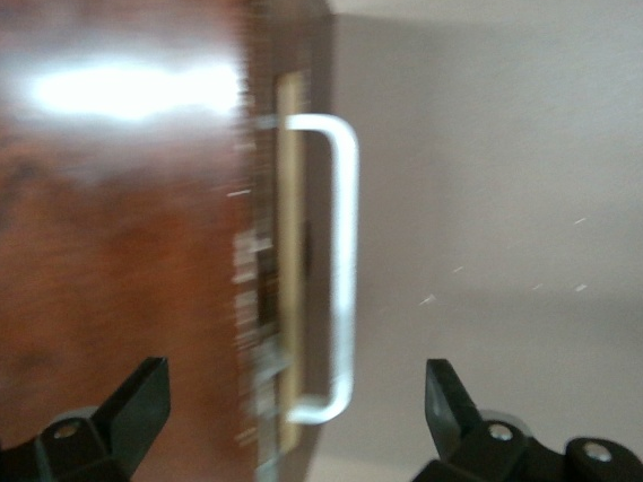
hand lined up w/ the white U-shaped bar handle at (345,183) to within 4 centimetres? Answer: no
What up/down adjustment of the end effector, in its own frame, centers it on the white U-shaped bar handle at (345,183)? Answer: up by 7.3 centimetres
